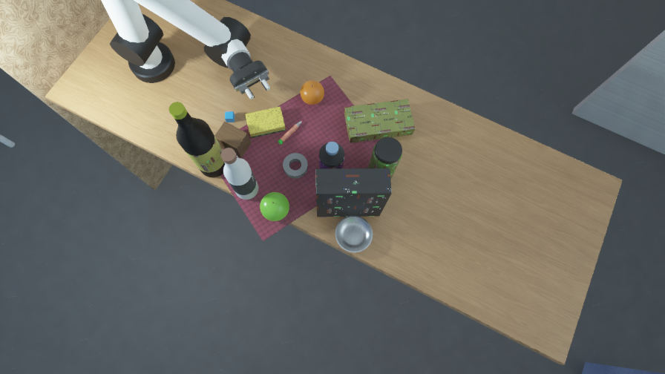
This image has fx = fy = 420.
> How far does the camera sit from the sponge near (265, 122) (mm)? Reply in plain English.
Close to 1127 millimeters.
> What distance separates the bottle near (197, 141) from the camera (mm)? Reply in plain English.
Roughly 914 millimeters.
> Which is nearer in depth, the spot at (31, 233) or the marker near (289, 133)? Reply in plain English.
Going with the marker near (289, 133).
